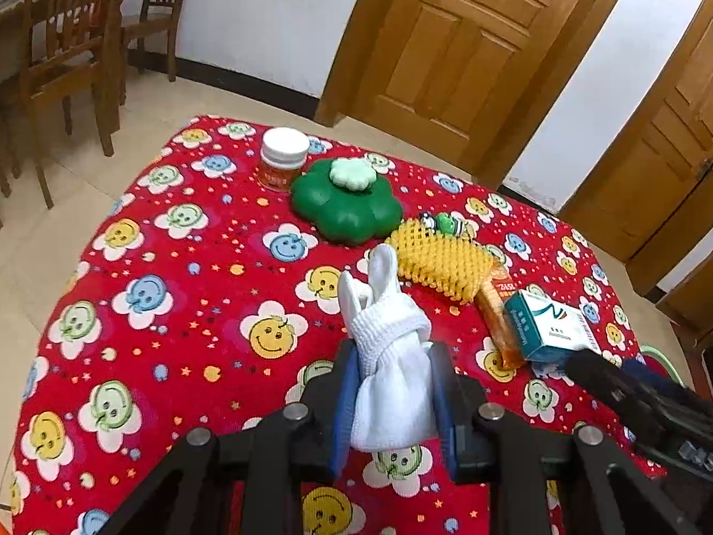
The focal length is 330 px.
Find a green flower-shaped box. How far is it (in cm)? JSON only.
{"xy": [347, 217], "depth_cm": 24.3}
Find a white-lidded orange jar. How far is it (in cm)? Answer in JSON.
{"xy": [284, 147], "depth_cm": 24.0}
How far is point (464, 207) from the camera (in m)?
0.35
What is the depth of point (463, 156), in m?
1.68
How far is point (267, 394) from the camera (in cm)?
15.5
